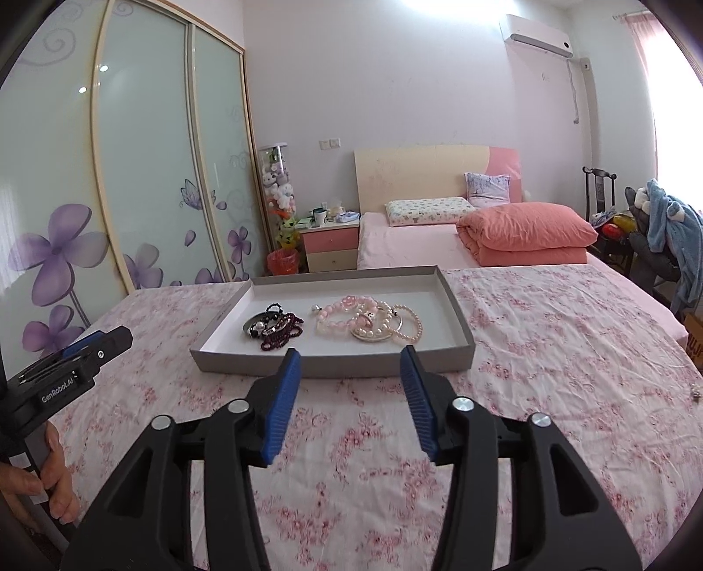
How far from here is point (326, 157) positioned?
2127 millimetres

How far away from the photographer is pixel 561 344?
0.835 feet

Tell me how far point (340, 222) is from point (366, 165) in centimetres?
53.6

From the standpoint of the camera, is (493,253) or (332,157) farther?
(332,157)

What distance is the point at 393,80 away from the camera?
5.839 ft

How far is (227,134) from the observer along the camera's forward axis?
165.9 cm

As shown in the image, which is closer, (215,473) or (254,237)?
(215,473)

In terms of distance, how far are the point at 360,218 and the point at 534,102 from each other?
2092 millimetres

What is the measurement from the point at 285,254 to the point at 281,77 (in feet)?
5.275

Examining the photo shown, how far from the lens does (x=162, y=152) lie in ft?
3.429

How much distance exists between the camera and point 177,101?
1064 millimetres

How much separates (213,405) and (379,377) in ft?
0.598

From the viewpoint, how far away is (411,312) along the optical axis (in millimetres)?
353

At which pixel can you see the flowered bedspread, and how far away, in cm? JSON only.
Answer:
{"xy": [549, 352], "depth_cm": 24.9}

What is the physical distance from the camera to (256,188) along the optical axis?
2185mm

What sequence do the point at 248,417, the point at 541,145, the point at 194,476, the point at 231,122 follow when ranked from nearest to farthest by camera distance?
the point at 248,417, the point at 194,476, the point at 231,122, the point at 541,145

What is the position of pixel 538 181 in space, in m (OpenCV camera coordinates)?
(1.798, -0.996, 2.016)

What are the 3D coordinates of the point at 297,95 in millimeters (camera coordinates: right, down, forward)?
(-458, -1631, 1881)
